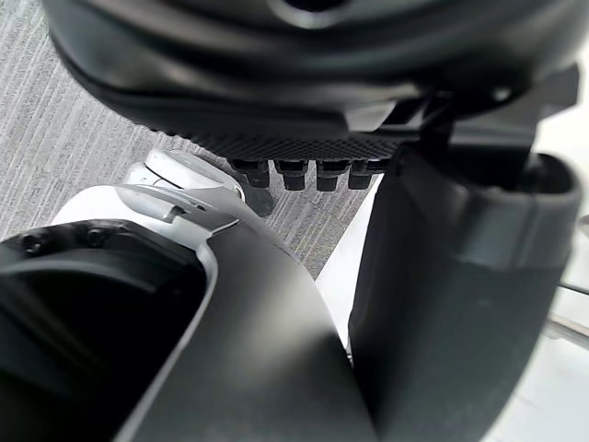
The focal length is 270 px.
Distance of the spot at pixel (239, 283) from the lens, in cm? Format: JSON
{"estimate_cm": 8.3}
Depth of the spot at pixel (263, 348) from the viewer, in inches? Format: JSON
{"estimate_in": 2.5}
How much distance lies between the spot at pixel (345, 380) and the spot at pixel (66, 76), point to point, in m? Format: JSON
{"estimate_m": 0.728}
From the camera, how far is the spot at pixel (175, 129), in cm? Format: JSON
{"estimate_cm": 6.8}
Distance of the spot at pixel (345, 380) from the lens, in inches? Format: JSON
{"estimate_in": 2.7}
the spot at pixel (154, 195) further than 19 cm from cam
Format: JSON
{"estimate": false}
